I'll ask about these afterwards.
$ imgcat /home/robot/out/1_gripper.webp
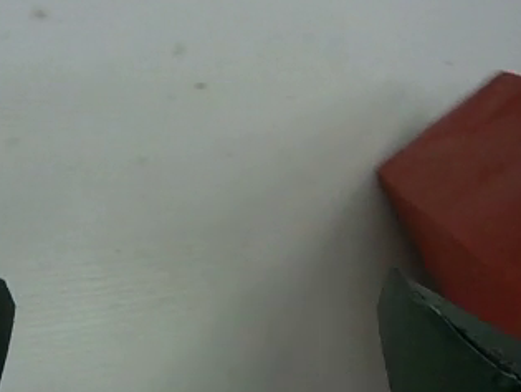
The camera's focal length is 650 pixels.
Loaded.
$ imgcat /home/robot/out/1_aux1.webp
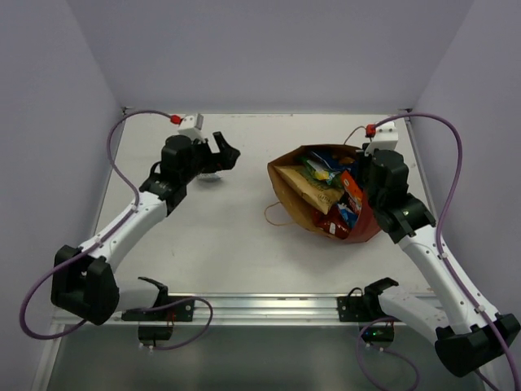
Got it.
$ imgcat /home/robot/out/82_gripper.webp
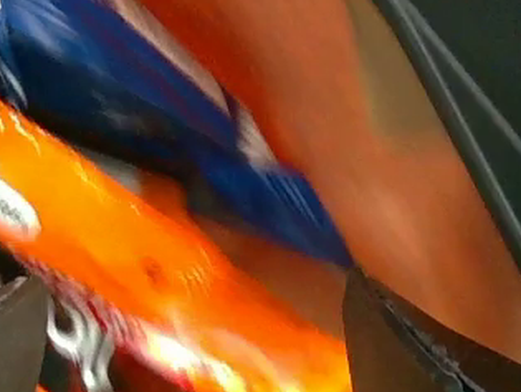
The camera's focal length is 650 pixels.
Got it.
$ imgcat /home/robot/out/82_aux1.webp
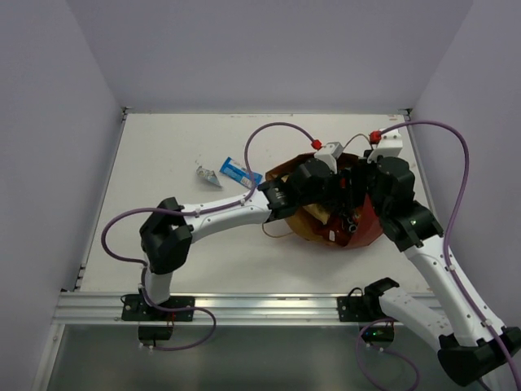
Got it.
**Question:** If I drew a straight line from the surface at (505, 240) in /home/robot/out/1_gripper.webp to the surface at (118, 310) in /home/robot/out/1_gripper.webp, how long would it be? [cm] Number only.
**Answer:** 20

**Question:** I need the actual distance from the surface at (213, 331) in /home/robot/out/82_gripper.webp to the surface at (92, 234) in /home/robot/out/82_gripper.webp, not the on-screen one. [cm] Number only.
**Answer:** 4

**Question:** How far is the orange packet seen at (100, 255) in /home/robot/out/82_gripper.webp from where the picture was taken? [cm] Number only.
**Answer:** 15

